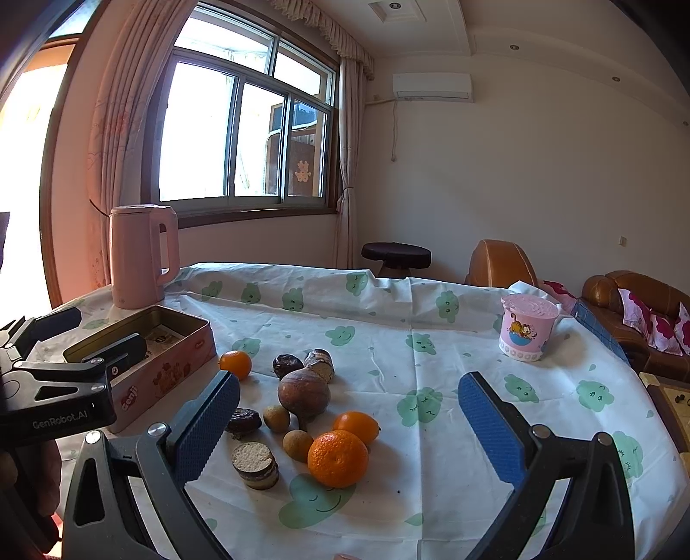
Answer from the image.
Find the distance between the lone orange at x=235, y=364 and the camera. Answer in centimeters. The depth is 28.2 cm.
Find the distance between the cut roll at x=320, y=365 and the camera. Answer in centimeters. The depth is 29.1 cm.
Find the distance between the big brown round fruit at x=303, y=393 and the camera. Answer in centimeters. The depth is 22.7 cm.
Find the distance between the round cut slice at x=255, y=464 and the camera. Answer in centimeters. The depth is 15.7 cm.
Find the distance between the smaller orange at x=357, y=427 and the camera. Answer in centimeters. The depth is 20.7 cm.
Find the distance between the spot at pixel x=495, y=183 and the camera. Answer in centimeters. The depth is 201.7 cm.
